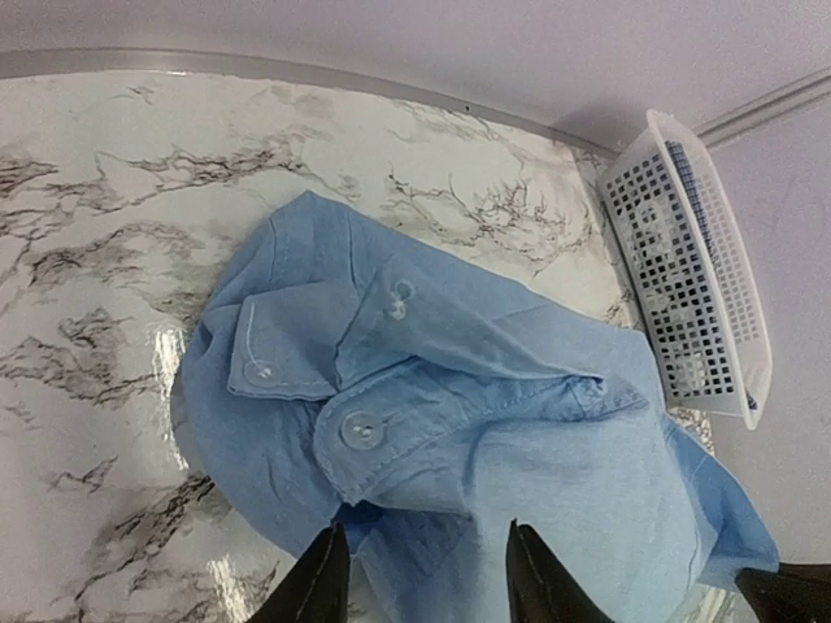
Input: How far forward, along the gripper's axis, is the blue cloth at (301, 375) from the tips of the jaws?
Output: 73 mm
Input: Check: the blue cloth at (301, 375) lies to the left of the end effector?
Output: yep
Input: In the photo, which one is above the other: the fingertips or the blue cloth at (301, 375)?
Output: the blue cloth at (301, 375)
